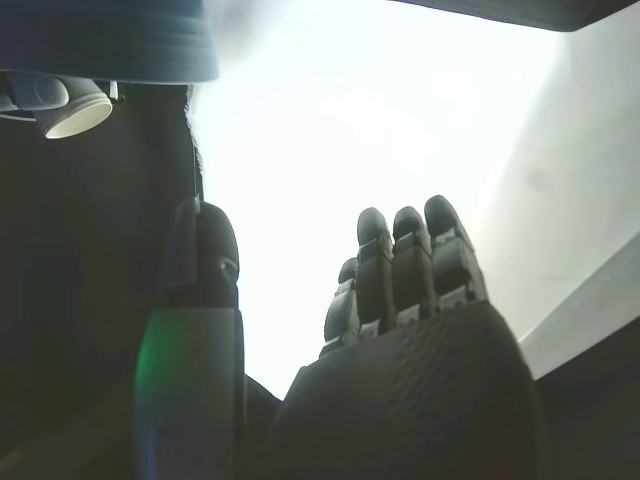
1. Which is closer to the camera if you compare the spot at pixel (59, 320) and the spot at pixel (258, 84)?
The spot at pixel (258, 84)
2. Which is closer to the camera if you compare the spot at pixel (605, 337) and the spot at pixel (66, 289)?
The spot at pixel (605, 337)
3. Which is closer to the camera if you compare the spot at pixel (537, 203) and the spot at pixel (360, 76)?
The spot at pixel (537, 203)
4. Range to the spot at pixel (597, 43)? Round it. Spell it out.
Nineteen centimetres
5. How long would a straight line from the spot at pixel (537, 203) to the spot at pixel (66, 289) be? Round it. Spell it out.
Eighty-six centimetres
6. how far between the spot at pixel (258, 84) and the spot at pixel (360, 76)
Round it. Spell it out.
Sixteen centimetres
